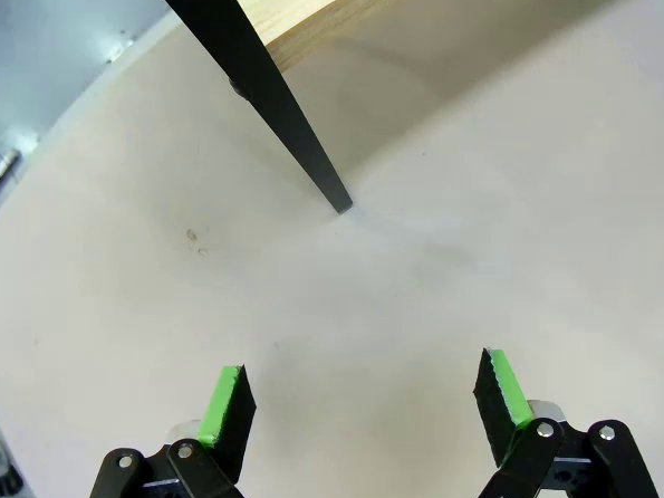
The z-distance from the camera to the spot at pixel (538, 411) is 89 mm.
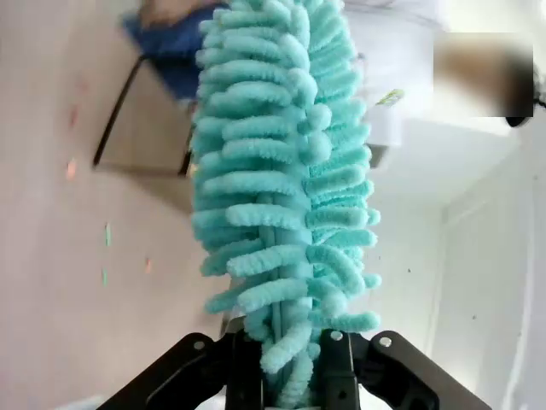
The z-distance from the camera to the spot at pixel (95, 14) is 324 mm.
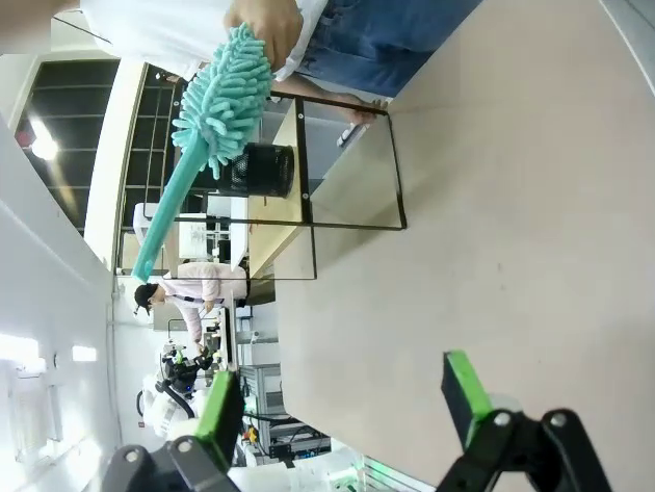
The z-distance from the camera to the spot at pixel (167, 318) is 5079 mm.
